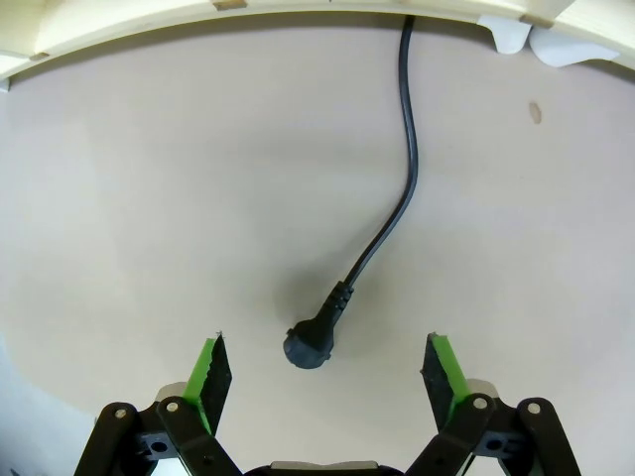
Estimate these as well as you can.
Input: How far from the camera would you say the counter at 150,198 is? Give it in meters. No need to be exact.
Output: 0.28 meters
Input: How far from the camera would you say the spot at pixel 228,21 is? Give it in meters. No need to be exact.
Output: 0.24 meters
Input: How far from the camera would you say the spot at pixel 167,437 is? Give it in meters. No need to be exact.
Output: 0.09 meters
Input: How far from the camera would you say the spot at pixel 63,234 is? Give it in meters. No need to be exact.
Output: 0.31 meters
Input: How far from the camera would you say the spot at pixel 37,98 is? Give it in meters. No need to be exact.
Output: 0.29 meters
